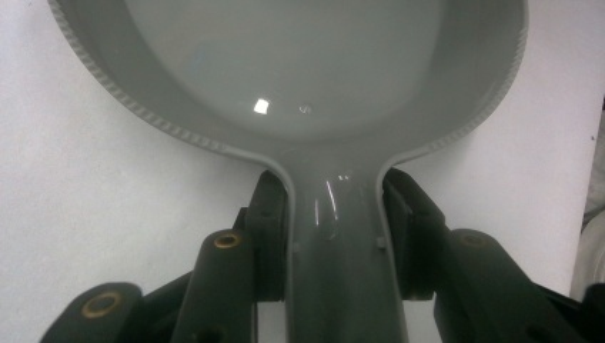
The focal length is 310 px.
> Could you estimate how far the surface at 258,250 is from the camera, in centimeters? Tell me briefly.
Approximately 7.0 cm.
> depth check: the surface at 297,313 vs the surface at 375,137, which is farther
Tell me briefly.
the surface at 375,137
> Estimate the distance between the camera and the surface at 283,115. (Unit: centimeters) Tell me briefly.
11.2 cm.
